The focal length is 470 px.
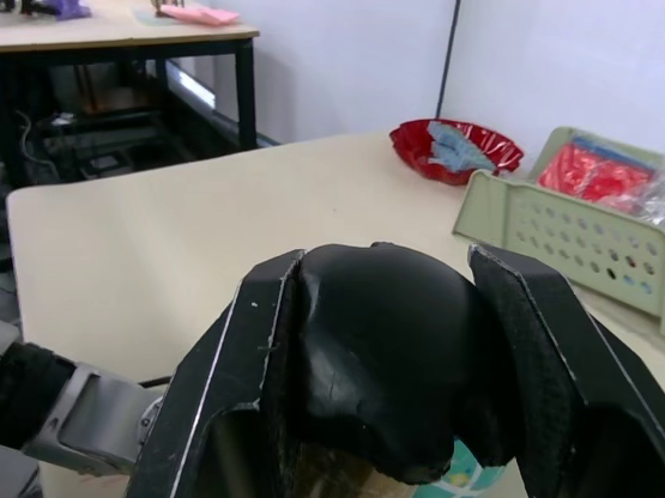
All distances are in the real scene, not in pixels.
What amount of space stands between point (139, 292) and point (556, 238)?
48.5cm

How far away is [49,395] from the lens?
294 millimetres

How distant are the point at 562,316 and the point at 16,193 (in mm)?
820

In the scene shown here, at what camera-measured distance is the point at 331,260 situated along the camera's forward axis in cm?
8.5

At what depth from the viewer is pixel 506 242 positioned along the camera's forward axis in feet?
1.95

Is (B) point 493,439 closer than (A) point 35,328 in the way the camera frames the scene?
Yes

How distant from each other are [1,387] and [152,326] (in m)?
0.21

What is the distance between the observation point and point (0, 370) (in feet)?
0.93

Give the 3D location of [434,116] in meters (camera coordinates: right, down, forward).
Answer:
(0.245, -0.318, 1.109)

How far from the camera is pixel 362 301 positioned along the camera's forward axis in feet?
0.24

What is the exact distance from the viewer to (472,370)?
0.229 ft

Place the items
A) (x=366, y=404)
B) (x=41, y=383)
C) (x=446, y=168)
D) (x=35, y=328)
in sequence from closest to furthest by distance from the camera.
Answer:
1. (x=366, y=404)
2. (x=41, y=383)
3. (x=35, y=328)
4. (x=446, y=168)

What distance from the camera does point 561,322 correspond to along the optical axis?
64 millimetres

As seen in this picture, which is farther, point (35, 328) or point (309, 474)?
point (35, 328)

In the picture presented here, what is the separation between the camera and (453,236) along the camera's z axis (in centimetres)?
64.5

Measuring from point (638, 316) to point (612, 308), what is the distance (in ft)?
0.09

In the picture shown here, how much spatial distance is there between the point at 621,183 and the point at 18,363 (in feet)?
2.22

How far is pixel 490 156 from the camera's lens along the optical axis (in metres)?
0.82

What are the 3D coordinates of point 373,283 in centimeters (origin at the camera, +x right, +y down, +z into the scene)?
(0.7, 0.6, 7.8)

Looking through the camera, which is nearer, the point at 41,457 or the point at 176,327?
the point at 41,457

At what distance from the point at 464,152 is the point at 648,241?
1.174 feet

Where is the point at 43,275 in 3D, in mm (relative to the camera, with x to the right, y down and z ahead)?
(-333, 31, 548)

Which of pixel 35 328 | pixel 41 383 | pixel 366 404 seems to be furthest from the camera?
pixel 35 328
